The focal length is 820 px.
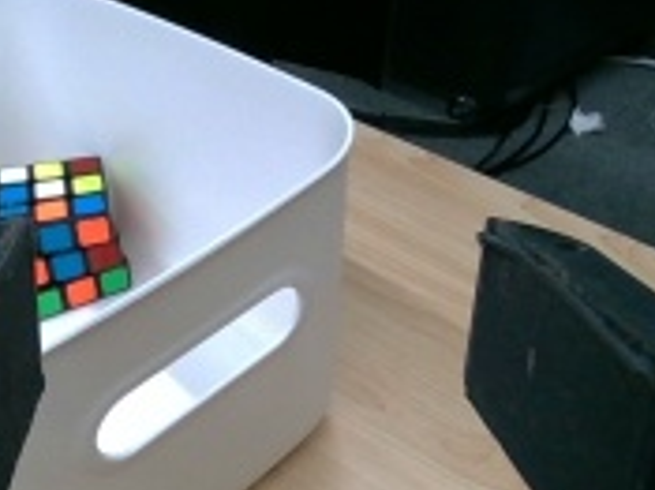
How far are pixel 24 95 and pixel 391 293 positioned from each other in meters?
0.23

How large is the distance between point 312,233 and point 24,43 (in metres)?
0.24

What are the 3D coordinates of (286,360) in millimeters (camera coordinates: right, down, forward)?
(-16, 42, 293)

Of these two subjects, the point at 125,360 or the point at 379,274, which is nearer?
the point at 125,360

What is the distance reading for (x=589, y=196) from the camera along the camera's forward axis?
4.990 ft

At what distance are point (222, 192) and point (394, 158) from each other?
0.18 metres

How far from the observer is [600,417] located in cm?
8.2

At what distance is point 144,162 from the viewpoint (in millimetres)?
395

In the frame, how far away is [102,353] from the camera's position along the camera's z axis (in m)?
0.21

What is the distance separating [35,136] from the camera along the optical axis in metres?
0.44

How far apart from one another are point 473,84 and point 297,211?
4.545 feet

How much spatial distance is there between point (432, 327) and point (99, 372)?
225 millimetres

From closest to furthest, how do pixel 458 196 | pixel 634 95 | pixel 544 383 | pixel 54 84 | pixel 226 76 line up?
pixel 544 383
pixel 226 76
pixel 54 84
pixel 458 196
pixel 634 95

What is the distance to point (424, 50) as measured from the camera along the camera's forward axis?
5.148 ft

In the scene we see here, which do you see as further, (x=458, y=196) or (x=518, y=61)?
(x=518, y=61)

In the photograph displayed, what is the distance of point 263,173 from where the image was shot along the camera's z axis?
33.8 cm

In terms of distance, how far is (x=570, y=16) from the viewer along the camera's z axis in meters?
1.59

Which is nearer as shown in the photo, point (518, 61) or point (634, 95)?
point (518, 61)

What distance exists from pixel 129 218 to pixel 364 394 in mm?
155

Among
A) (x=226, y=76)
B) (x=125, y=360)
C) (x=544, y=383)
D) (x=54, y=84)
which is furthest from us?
(x=54, y=84)

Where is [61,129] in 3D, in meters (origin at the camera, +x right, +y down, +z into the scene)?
(-0.145, -0.064, 0.428)

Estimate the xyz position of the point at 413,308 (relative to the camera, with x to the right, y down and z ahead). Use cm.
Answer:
(4.1, 3.2, 42.1)

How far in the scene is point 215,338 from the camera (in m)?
0.40
